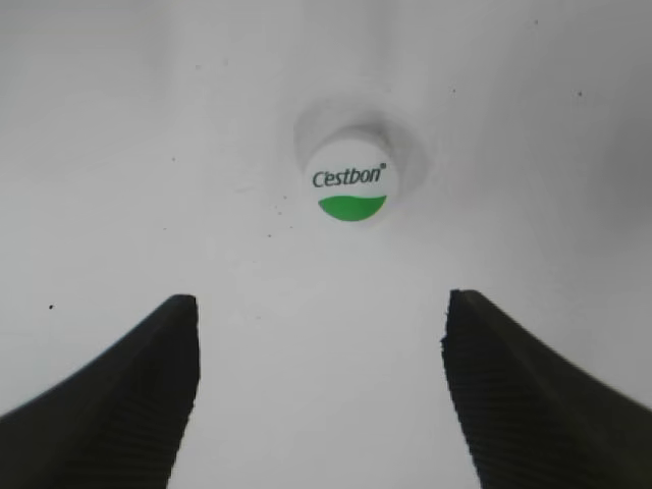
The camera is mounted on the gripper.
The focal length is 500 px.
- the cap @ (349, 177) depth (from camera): 13.7 centimetres
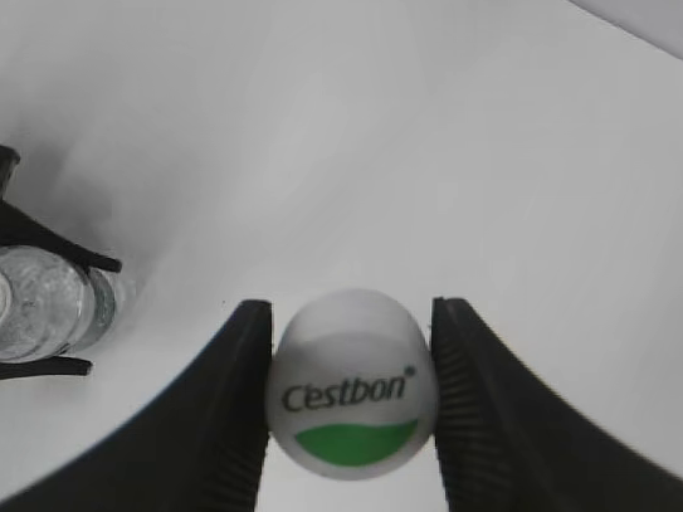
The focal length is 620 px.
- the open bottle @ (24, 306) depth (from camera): 30.2 centimetres
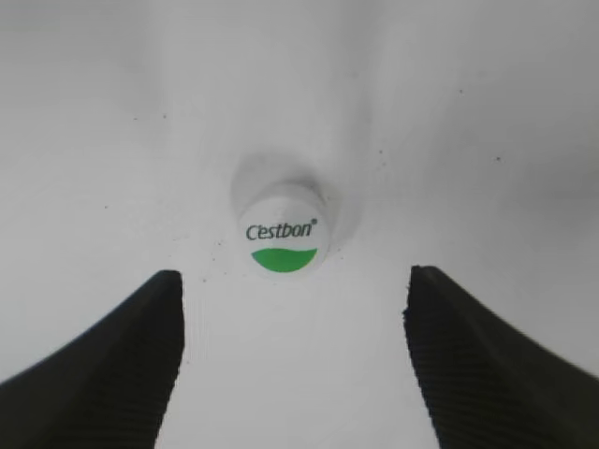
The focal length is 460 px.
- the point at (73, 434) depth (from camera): 6.4 centimetres
